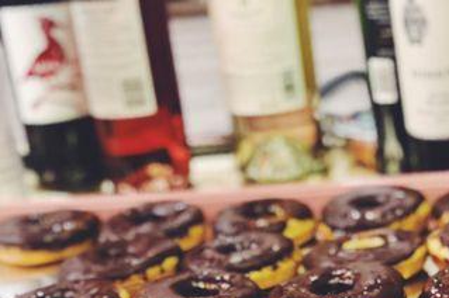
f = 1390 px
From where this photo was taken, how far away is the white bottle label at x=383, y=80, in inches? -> The depth is 35.5 in.
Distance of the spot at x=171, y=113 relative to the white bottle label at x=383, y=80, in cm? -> I'd say 15.0 cm.
